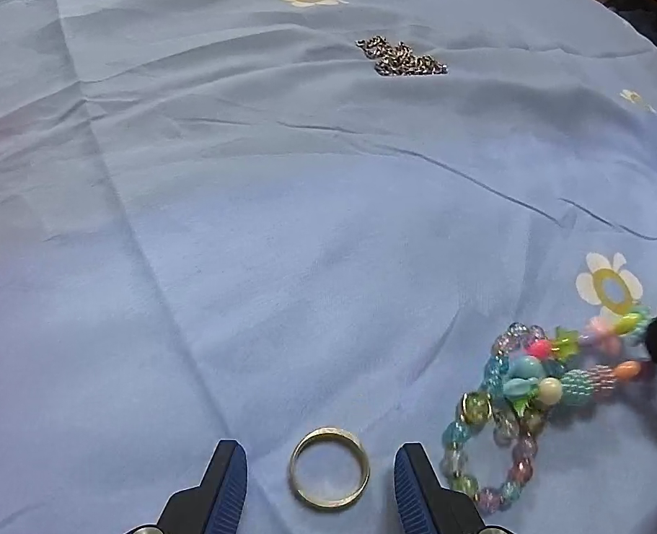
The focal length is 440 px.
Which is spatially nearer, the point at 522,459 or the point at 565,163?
the point at 522,459

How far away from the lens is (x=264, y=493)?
111 mm

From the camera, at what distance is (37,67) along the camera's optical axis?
212 millimetres

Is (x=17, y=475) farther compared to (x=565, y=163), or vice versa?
(x=565, y=163)

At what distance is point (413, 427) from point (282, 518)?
1.94 inches

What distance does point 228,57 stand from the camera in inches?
9.36

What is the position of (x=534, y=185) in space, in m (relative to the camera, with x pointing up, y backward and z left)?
(0.047, -0.219, -0.109)

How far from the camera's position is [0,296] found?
0.428ft

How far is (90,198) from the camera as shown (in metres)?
0.163

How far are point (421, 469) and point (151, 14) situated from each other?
0.314m

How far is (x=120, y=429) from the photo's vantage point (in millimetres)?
114

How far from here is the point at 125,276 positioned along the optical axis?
0.145 meters

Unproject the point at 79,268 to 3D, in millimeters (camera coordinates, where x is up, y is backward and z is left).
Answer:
(2, -143, 89)

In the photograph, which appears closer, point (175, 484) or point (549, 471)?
point (175, 484)

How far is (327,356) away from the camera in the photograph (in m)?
0.140

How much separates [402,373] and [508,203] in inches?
4.37
